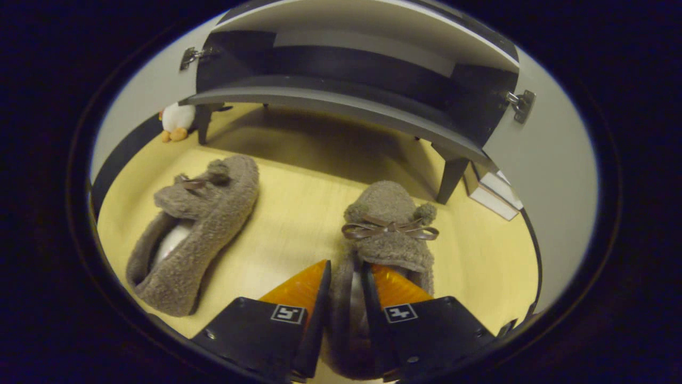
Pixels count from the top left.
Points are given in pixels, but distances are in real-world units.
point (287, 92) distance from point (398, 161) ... 23.7 centimeters
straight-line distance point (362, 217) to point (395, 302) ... 7.3 centimeters
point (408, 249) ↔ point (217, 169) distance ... 16.4 centimeters
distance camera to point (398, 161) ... 30.9 centimeters
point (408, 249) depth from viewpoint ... 10.8 centimeters
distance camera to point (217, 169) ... 11.2 centimeters
